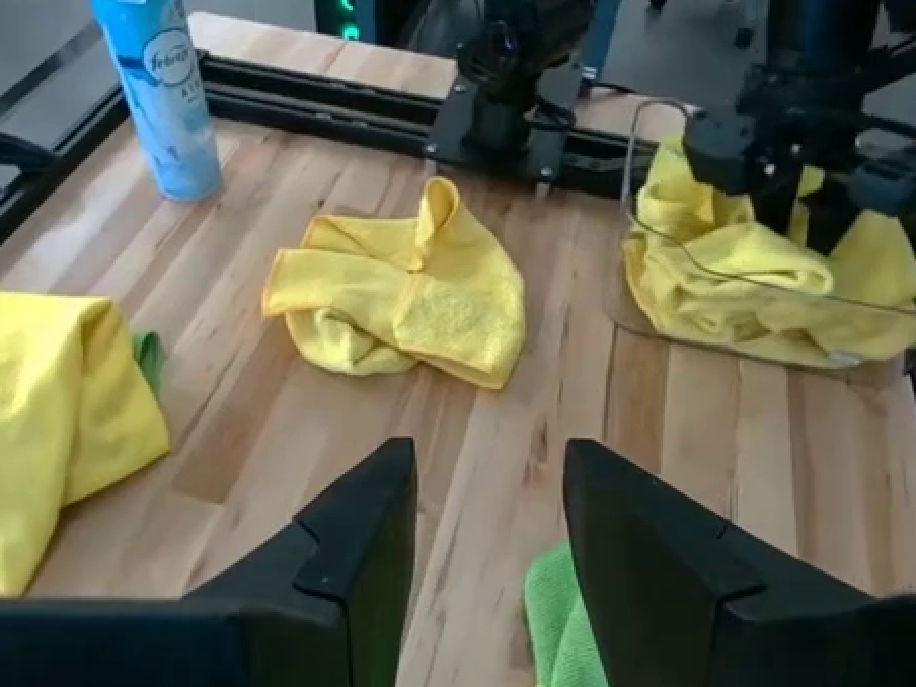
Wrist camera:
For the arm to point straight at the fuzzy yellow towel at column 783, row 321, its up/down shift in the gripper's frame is 3.2 inches down.
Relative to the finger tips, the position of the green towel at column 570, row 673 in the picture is lower.
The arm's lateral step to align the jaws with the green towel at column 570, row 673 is 2.2 inches right.
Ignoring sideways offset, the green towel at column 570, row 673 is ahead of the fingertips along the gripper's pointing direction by 6.1 inches.
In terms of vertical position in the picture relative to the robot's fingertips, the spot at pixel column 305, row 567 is further down.
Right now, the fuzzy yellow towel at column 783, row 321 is 17.2 inches from the gripper tips.
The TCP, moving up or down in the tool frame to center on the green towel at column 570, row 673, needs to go 8.0 inches down.
